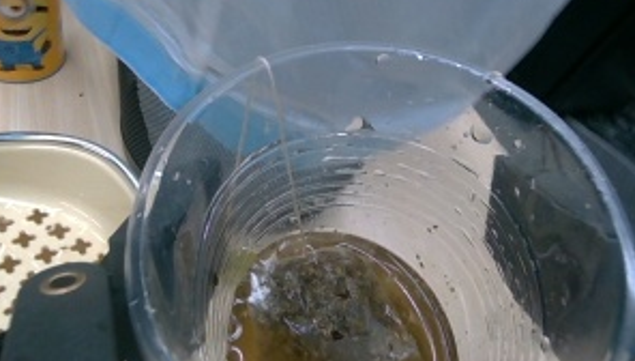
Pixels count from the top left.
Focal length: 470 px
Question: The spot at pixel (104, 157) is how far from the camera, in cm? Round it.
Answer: Roughly 19 cm from the viewpoint.

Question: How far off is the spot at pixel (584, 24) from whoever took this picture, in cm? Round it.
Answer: Looks like 152 cm.

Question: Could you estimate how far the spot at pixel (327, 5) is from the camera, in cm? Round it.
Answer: Maybe 16 cm.

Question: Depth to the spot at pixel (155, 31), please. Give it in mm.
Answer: 217 mm or so.

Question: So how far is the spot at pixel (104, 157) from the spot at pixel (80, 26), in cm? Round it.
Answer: It's about 28 cm.

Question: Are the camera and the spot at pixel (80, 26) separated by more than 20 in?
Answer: no

